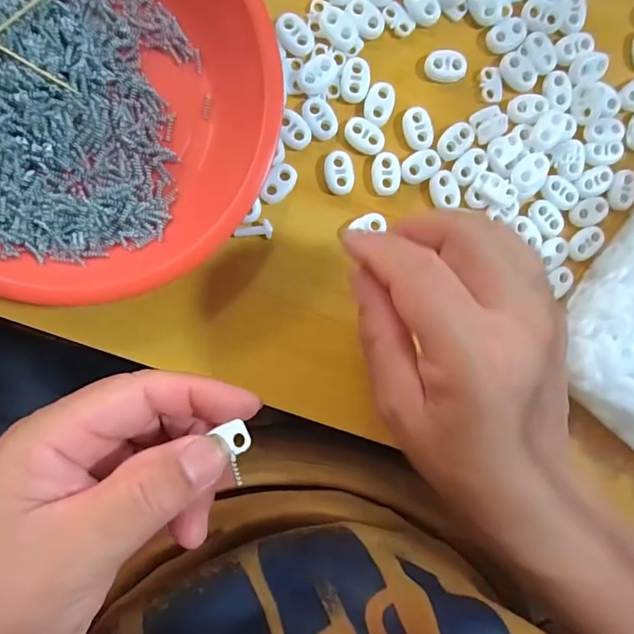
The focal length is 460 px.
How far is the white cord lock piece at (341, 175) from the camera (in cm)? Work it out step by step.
Endpoints: (339, 150), (339, 195)
Physical size: about 2.4 cm
Size in the image = 195 - 150 = 45 px
Distance = focal length * physical size / size in the image = 460 * 2.4 / 45 = 24.5 cm
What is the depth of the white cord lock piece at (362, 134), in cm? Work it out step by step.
Endpoints: (345, 125), (383, 148)
Physical size: about 2.4 cm
Size in the image = sqrt((383 - 345)^2 + (148 - 125)^2) = 44 px
Distance = focal length * physical size / size in the image = 460 * 2.4 / 44 = 25.1 cm
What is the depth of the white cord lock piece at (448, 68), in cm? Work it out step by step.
Endpoints: (423, 66), (467, 66)
Physical size: about 2.4 cm
Size in the image = 467 - 423 = 44 px
Distance = focal length * physical size / size in the image = 460 * 2.4 / 44 = 25.1 cm
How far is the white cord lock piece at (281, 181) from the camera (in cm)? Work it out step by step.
Endpoints: (288, 164), (270, 204)
Physical size: about 2.3 cm
Size in the image = sqrt((288 - 270)^2 + (204 - 164)^2) = 44 px
Distance = focal length * physical size / size in the image = 460 * 2.3 / 44 = 24.0 cm
